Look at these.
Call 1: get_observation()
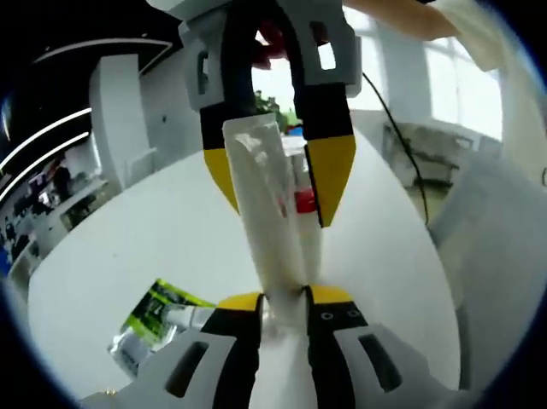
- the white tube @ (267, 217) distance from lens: 8.1 cm
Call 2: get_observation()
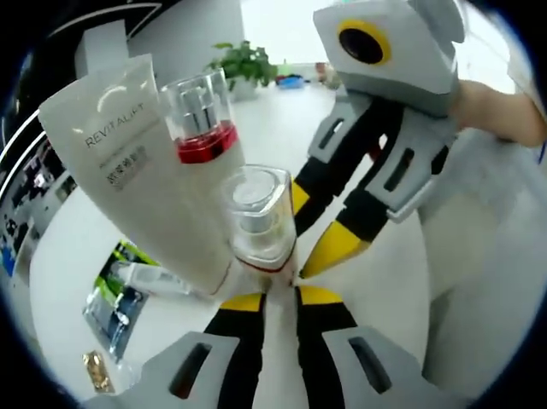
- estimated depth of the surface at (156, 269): 14.3 cm
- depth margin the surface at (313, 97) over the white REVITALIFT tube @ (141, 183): 64.2 cm
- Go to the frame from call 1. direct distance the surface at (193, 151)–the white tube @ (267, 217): 321.3 cm
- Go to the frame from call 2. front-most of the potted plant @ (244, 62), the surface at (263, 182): the surface at (263, 182)
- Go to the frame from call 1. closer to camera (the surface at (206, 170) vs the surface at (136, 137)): the surface at (206, 170)
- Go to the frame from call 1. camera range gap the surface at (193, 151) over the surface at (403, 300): 264.0 cm
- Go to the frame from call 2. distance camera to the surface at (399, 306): 12.1 cm
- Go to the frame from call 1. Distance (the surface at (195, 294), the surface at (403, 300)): 26.2 cm
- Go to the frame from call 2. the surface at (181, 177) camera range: 8.6 cm
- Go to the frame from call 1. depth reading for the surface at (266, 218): 8.1 cm
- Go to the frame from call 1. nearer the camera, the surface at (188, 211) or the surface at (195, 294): the surface at (195, 294)
